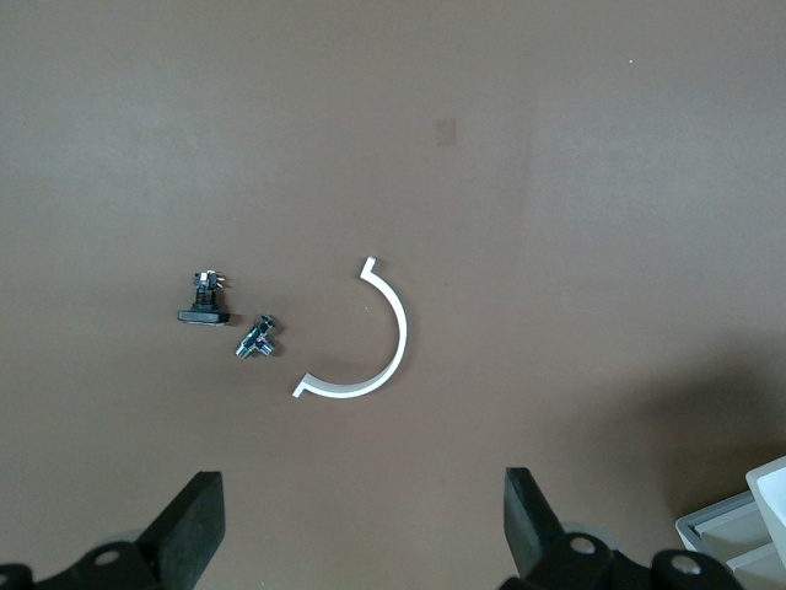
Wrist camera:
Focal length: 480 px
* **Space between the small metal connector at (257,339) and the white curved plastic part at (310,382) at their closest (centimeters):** 4.9
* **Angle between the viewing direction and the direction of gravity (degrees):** 9
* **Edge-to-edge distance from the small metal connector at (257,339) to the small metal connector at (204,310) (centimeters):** 2.9
